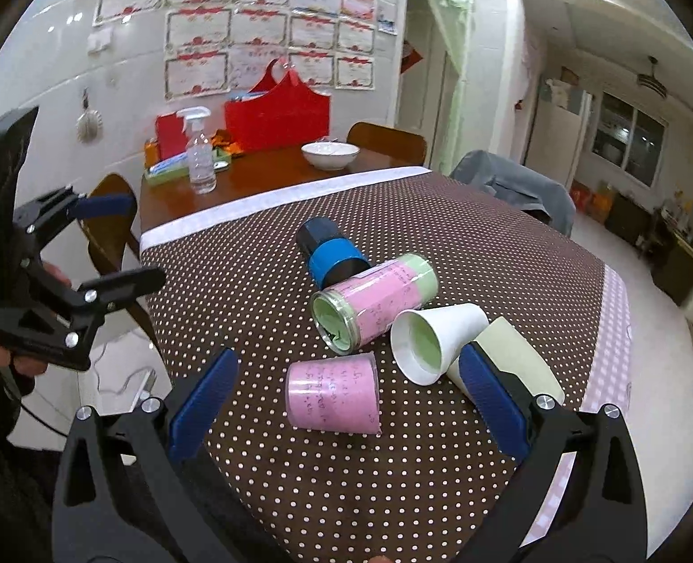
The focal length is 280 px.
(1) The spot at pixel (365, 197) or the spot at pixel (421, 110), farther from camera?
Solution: the spot at pixel (421, 110)
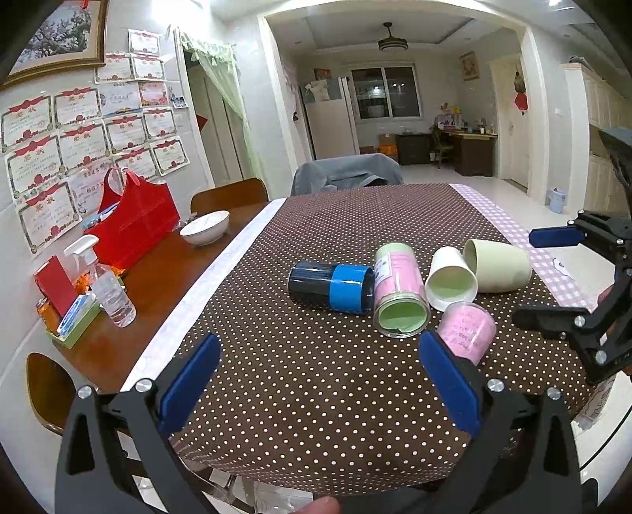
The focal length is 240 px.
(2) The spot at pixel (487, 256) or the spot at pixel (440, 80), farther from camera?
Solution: the spot at pixel (440, 80)
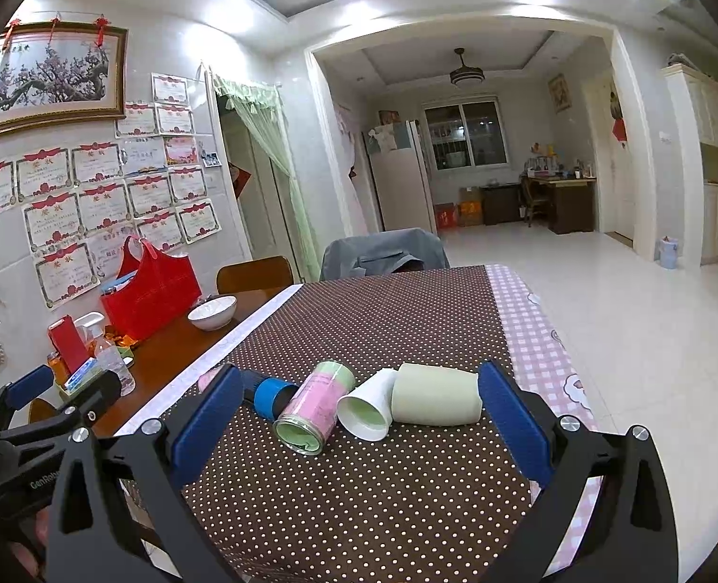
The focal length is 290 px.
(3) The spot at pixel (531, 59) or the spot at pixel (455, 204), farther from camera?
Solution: the spot at pixel (455, 204)
